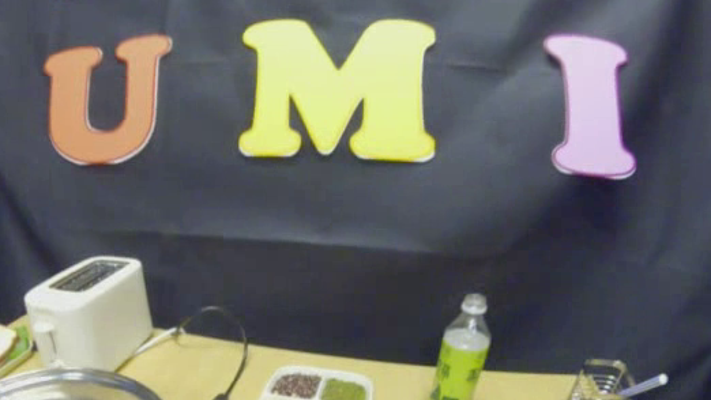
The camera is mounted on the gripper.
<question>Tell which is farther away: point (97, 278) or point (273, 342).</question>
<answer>point (273, 342)</answer>
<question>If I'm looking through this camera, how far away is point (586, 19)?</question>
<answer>71.2 cm</answer>
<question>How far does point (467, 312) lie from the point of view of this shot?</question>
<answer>50.8 cm</answer>
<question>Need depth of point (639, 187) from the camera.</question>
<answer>71.0 cm</answer>
